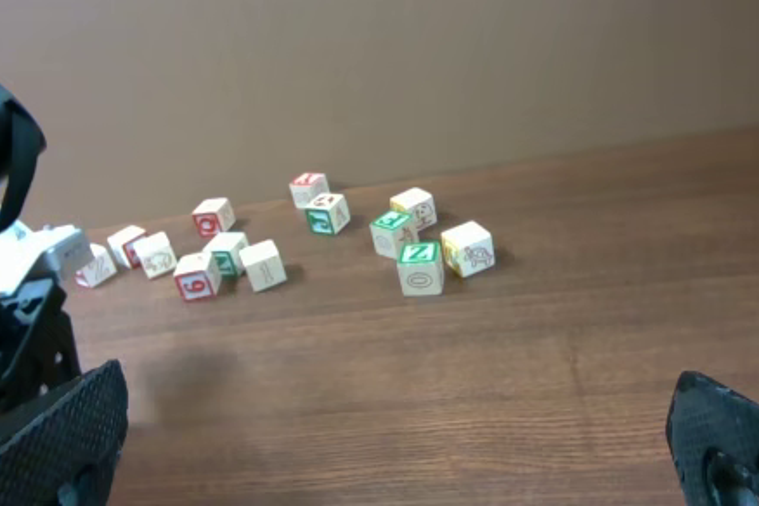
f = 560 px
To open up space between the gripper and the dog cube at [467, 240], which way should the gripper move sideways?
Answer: Left.
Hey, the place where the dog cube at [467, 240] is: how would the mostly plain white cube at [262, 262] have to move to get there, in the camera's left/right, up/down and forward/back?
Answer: 0.169 metres to the right / 0.022 metres up / 0.038 metres back.
